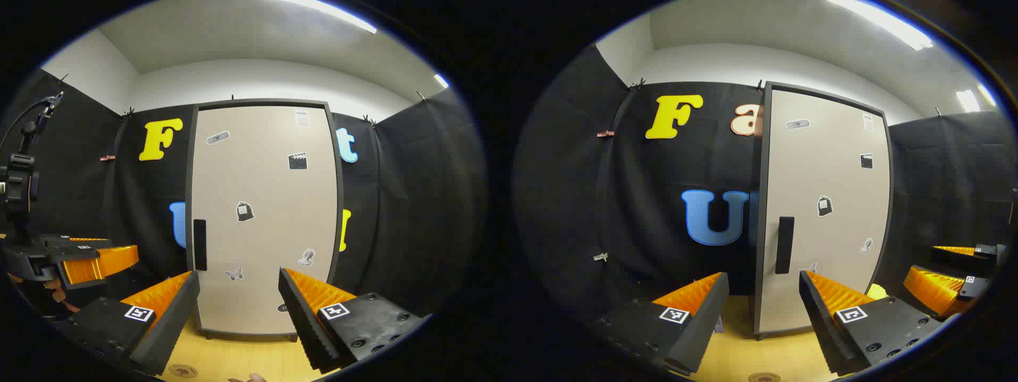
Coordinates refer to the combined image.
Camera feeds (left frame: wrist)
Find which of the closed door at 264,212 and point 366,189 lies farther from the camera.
point 366,189
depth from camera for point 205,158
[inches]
15.7 inches
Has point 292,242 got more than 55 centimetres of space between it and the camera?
no
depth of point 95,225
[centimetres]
67.8 centimetres
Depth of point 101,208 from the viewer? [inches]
29.0 inches
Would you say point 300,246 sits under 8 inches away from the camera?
no
